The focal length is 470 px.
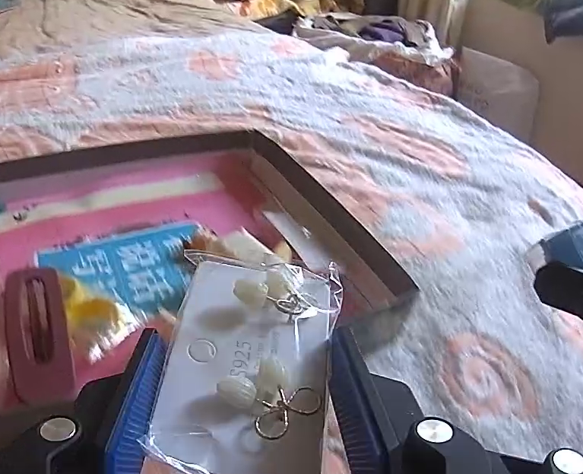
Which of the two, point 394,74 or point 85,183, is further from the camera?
point 394,74

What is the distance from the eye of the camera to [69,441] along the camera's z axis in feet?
0.23

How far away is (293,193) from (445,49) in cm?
135.8

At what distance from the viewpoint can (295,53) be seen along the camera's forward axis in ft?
2.60

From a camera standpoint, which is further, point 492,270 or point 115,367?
point 492,270

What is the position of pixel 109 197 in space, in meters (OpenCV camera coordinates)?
(-0.143, -0.031, 0.349)

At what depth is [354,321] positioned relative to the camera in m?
0.24

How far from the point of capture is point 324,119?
554 mm

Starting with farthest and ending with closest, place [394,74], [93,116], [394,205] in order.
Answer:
[394,74]
[93,116]
[394,205]

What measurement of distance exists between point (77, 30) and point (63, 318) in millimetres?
832

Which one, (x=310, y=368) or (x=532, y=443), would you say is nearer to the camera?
(x=310, y=368)

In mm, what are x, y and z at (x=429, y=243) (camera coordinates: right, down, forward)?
(111, 5, 363)

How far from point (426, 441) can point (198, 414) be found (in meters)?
0.05

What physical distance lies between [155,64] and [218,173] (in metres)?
0.34

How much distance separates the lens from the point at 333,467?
209 mm

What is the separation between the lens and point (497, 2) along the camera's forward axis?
1548 mm

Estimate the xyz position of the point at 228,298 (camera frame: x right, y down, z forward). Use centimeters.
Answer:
(-1.7, 1.6, 12.3)

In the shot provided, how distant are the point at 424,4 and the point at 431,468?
1.94 meters

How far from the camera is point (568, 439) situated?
23.0 cm

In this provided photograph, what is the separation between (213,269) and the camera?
0.13m

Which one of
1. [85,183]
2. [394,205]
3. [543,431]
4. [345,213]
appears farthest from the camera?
[394,205]

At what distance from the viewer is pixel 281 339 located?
0.12m

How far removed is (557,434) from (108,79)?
63.1 centimetres
